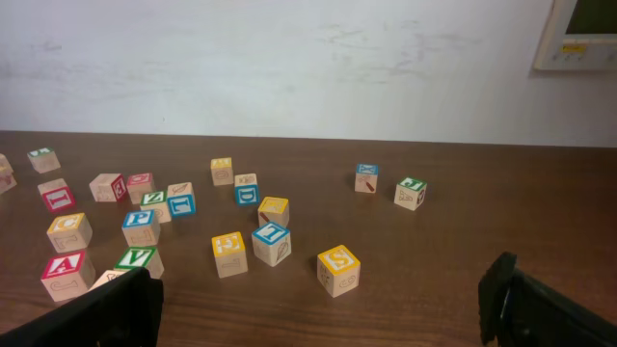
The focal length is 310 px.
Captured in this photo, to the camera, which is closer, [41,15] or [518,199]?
[518,199]

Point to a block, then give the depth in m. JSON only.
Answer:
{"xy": [63, 268], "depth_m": 0.295}

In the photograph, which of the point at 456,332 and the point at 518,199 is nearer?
the point at 456,332

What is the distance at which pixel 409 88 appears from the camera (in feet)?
1.915

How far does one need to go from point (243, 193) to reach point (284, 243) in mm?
123

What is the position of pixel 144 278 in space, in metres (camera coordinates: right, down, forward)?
(-0.044, 0.029, 0.085)

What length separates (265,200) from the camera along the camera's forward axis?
15.41 inches

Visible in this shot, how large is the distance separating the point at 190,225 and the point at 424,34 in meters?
0.487

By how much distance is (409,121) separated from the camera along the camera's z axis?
61.5cm

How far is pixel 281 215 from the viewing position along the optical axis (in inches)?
14.77

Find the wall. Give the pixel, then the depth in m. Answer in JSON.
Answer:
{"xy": [289, 68], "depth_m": 0.583}

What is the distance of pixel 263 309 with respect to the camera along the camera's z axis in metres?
0.290

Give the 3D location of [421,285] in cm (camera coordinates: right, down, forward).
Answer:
(11.7, 11.4, 31.3)

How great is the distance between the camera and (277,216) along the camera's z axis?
14.83 inches

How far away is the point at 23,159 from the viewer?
1.863 ft

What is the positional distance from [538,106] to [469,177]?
22.9 centimetres

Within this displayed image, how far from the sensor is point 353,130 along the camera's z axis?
24.89 inches

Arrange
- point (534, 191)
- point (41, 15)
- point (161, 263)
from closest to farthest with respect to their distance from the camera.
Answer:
point (161, 263) → point (534, 191) → point (41, 15)

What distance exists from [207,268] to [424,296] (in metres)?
0.224
